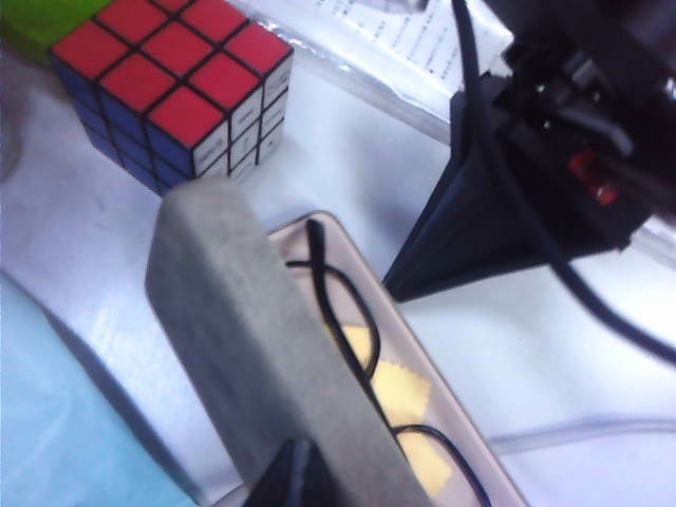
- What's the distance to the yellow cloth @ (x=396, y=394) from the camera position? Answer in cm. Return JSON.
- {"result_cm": 19.2}
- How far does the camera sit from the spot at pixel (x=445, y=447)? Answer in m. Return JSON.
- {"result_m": 0.190}
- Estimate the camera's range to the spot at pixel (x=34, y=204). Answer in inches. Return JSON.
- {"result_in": 7.4}
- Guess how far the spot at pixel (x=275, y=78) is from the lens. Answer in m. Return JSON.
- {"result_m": 0.170}
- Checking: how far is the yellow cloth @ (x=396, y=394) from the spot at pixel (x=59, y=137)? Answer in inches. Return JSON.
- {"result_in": 6.8}
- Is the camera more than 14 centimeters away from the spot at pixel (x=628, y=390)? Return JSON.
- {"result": true}
